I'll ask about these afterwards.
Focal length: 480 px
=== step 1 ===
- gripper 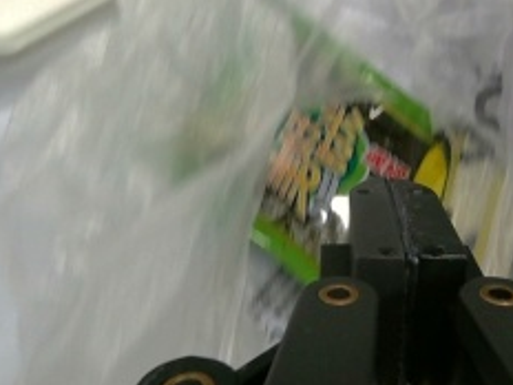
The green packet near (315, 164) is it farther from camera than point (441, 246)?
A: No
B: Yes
B
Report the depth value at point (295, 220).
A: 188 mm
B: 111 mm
A
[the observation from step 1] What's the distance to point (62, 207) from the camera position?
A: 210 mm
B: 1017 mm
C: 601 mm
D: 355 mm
A
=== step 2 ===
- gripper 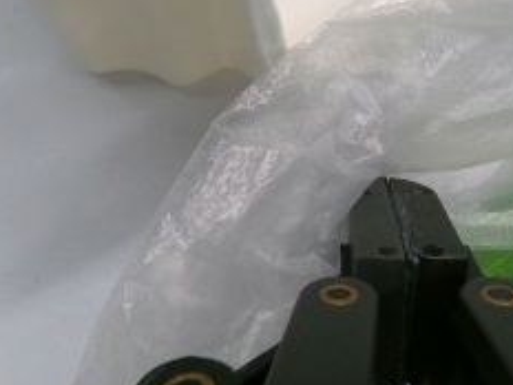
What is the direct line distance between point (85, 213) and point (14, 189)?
18 mm.
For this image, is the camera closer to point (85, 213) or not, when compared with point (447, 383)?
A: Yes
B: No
B
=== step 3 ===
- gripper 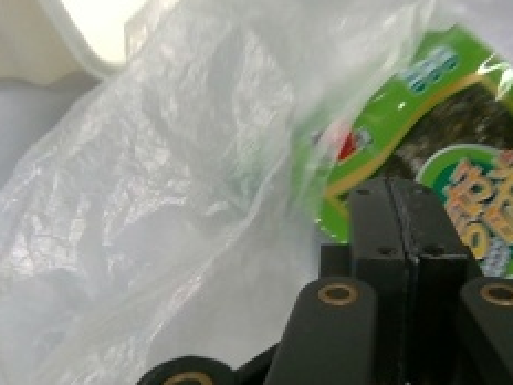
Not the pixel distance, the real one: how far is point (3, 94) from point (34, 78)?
14 mm.
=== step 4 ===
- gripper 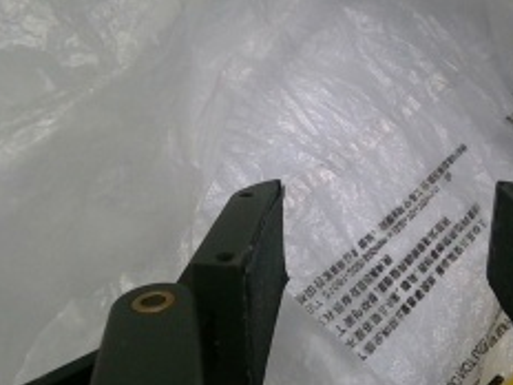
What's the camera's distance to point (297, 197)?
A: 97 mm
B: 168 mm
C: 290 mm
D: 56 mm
B
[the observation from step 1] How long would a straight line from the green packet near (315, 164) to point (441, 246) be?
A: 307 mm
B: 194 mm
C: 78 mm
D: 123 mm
D
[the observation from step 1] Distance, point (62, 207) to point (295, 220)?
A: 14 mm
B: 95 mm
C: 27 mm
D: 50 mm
B
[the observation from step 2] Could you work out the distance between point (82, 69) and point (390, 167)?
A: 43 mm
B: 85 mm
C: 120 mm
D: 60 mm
B
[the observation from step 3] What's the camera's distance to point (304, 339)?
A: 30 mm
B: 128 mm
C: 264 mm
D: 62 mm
D
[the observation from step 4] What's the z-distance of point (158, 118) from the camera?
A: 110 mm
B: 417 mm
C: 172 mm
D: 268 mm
C
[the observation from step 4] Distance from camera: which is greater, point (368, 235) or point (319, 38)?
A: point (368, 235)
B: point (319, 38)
B
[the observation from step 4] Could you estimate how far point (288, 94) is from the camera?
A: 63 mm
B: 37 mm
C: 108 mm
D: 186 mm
D
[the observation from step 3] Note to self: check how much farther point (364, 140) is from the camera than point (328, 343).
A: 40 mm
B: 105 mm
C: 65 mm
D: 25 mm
B
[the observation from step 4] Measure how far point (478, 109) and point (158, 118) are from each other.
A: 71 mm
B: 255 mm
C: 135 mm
C
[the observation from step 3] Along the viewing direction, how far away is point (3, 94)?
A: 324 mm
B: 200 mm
B
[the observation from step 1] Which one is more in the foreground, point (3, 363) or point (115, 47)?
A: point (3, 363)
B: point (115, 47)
A
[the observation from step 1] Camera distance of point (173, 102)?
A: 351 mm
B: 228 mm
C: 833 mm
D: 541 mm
B
